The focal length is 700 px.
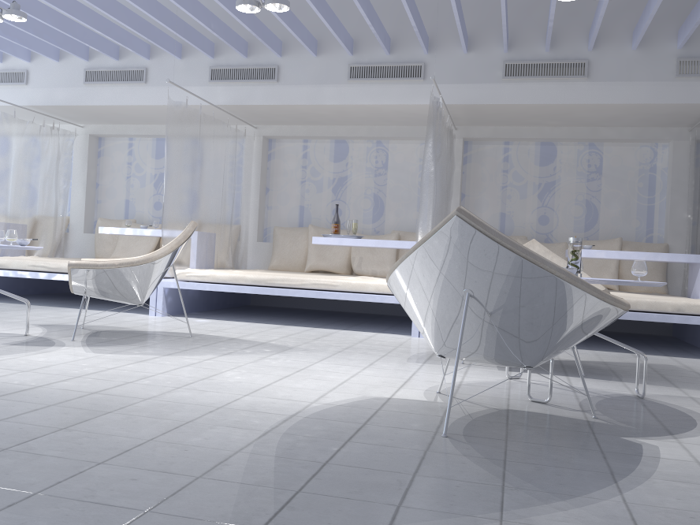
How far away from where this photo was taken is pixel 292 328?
5.46m

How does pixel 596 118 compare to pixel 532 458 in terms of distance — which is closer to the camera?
pixel 532 458

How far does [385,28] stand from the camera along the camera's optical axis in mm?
6123

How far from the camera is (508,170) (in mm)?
7318

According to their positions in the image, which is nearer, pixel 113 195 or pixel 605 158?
pixel 605 158

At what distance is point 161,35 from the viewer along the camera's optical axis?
6.50m

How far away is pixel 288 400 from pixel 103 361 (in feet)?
3.85

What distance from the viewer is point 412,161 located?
7.55 m

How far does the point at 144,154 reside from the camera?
27.2 feet

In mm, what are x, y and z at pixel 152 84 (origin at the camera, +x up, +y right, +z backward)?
(1784, -1982, -6960)

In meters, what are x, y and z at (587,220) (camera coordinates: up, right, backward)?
(0.43, 2.41, -7.13)

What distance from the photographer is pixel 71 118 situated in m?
7.93

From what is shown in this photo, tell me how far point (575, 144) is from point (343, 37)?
8.83 feet

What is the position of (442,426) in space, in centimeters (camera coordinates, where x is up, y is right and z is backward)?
(-57, 32, -243)

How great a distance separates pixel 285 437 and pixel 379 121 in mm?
5454

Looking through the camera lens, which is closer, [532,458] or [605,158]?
[532,458]

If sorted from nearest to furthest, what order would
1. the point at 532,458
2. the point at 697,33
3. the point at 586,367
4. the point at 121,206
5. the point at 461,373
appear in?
1. the point at 532,458
2. the point at 461,373
3. the point at 586,367
4. the point at 697,33
5. the point at 121,206

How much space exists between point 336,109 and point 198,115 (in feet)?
4.35

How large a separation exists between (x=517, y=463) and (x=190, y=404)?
1.18m

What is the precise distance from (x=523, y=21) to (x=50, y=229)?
17.8 feet

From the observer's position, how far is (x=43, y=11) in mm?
5909

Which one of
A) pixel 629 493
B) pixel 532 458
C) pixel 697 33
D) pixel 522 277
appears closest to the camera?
pixel 629 493

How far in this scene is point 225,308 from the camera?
7018 millimetres
